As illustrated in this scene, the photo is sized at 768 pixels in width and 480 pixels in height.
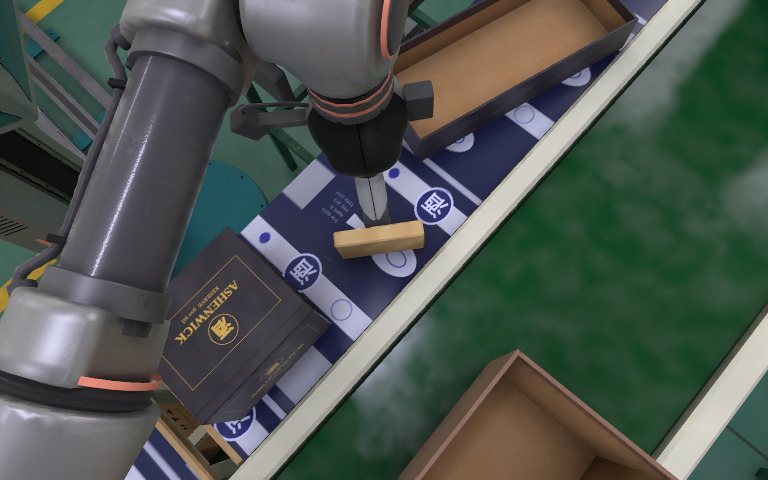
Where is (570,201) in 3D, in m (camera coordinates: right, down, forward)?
(0.247, -0.051, 0.690)

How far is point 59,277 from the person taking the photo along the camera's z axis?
23.0 centimetres

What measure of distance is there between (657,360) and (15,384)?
2.091ft

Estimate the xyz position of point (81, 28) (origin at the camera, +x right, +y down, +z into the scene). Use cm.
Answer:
(-111.1, -77.6, 191.5)

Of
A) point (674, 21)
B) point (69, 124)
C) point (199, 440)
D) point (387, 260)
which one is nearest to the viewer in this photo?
point (387, 260)

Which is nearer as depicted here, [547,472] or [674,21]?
[547,472]

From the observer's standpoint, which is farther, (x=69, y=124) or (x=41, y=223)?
(x=69, y=124)

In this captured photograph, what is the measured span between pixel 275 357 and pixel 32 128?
719 millimetres

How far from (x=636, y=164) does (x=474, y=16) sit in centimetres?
30.2

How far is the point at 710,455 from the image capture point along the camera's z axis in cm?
137.1

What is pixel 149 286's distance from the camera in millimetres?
248

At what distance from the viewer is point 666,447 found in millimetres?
588

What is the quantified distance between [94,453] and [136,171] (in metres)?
0.124

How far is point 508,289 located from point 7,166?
78.9 centimetres

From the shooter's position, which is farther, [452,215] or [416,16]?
[416,16]

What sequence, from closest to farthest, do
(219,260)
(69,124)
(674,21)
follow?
(219,260), (674,21), (69,124)

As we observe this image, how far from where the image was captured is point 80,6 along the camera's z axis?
6.379 ft

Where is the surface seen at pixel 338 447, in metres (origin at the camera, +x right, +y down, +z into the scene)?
(-0.054, 0.248, 0.624)

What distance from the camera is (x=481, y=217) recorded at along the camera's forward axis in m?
0.675

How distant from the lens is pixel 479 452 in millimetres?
607

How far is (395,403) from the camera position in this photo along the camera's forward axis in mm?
634

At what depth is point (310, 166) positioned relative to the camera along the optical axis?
0.731 meters

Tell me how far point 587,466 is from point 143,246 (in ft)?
1.819
